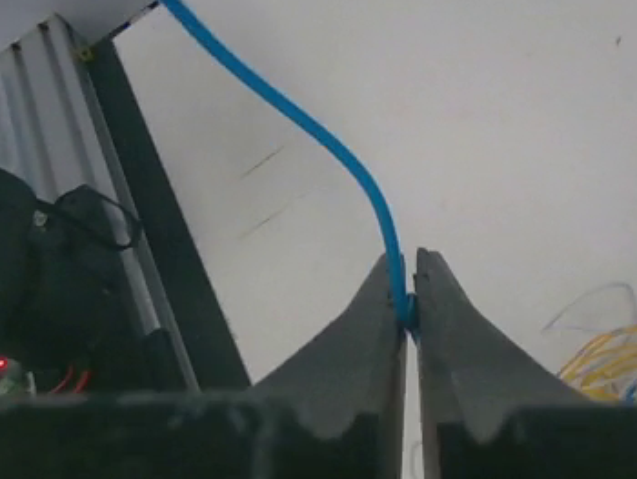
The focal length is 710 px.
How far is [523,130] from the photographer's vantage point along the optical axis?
0.38m

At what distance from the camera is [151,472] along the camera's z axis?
0.111 ft

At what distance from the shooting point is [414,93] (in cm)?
42.2

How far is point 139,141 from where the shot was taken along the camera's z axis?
1.701 feet

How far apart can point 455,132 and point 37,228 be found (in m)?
0.23

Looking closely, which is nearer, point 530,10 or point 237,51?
point 530,10

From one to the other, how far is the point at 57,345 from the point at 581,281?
283 mm

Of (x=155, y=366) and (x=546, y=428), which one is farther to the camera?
(x=155, y=366)

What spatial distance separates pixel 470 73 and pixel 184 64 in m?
0.23

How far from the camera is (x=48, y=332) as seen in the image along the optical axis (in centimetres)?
40.7

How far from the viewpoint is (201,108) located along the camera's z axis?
50.3 cm

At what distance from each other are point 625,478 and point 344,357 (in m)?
0.06

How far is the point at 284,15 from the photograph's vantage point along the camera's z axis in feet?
1.66

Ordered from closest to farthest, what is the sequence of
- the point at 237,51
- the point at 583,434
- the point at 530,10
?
1. the point at 583,434
2. the point at 530,10
3. the point at 237,51

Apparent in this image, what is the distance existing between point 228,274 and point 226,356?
49 mm

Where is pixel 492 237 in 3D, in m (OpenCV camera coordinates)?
(0.089, -0.001, 0.358)

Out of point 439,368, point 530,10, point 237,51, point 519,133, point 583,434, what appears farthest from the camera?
point 237,51

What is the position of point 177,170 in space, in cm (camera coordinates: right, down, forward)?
(-9.2, -4.7, 48.7)

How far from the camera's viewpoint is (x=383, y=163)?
1.348 feet

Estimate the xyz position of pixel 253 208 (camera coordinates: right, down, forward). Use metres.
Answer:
(-0.038, -0.019, 0.441)

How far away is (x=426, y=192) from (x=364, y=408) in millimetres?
323

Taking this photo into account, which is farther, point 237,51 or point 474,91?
point 237,51

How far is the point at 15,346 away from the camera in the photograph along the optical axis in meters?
0.40
